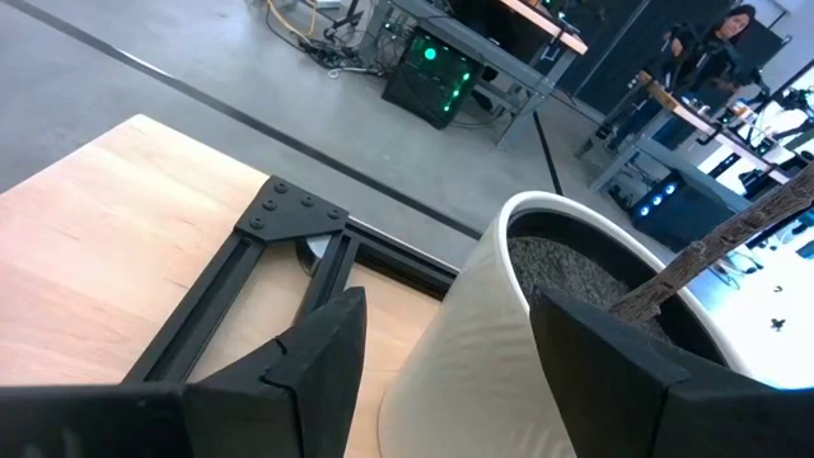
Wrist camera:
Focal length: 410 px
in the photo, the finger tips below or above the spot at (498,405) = above
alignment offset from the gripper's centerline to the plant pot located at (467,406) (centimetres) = right: 1, then down: 6
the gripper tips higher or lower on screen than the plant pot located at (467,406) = higher
